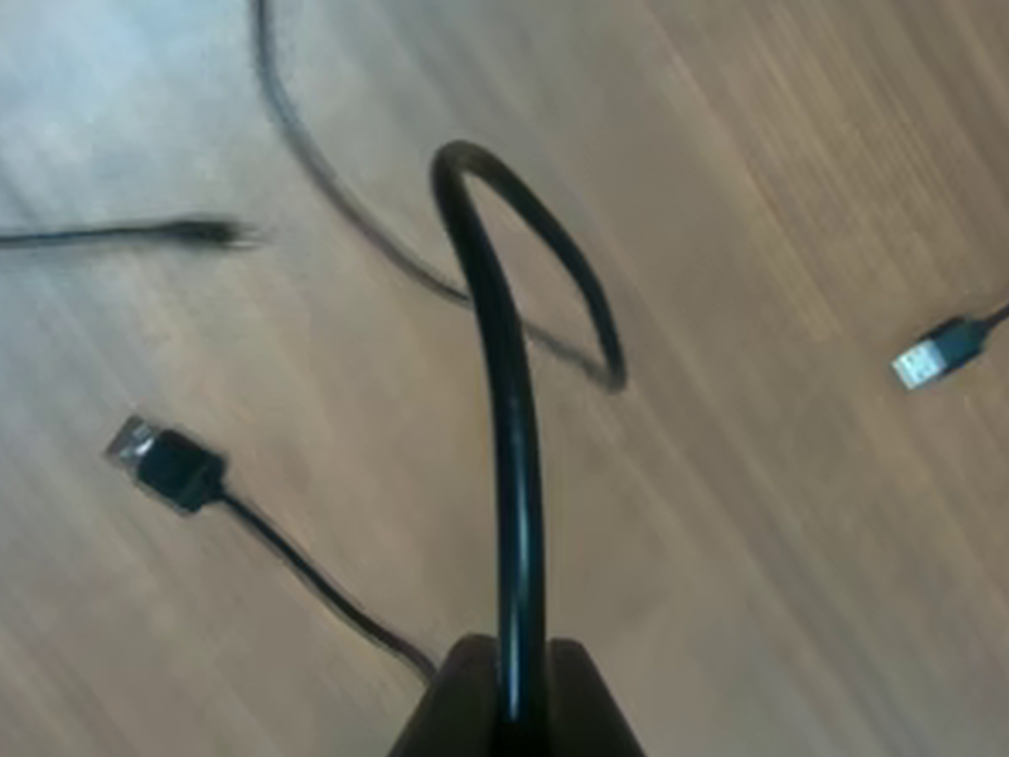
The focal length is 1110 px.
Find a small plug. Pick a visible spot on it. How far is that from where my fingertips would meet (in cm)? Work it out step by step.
Where the fingertips would meet: pixel (520, 693), depth ≈ 9.5 cm
Small plug: pixel (949, 346), depth ≈ 37.5 cm
Ahead = object depth − fingertip depth = 37.5 − 9.5 = 28.0 cm
Right of the fingertips ≈ 14.3 cm
Down from the fingertips ≈ -1.9 cm
Total distance = √(ahead² + right² + down²) = √(28.0² + 14.3² + (-1.9)²) = 31.5 cm
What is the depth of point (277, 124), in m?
0.331
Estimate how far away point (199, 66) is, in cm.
32.6
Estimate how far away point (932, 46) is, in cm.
37.2
